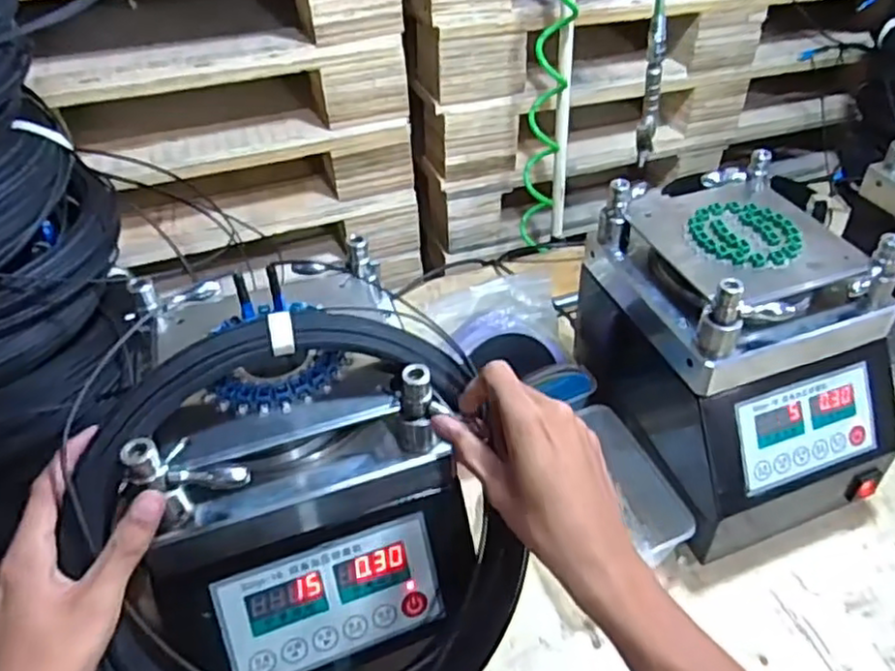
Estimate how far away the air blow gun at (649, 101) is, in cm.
83.3
